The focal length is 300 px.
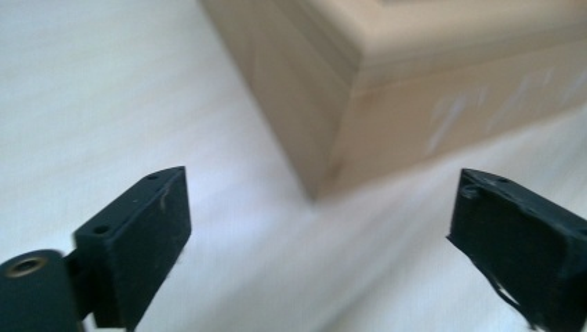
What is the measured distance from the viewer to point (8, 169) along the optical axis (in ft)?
0.57

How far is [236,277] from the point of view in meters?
0.16
